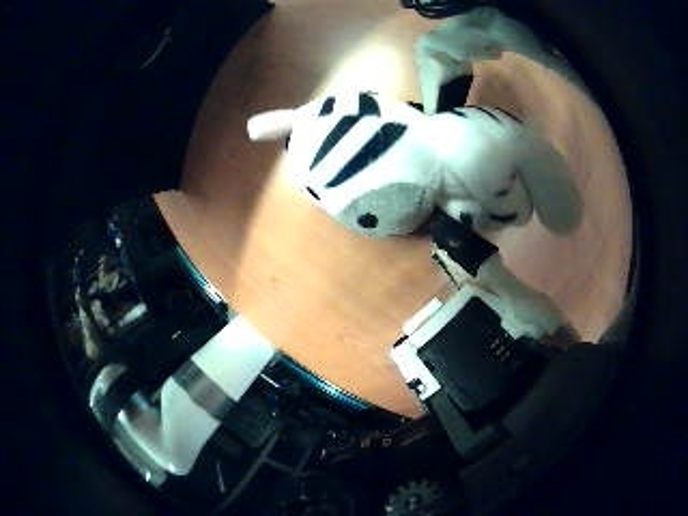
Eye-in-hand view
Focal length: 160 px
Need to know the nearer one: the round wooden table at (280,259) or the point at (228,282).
The round wooden table at (280,259).
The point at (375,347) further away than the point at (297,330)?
No.
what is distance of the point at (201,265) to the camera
0.187 metres.
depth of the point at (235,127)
0.097 metres.
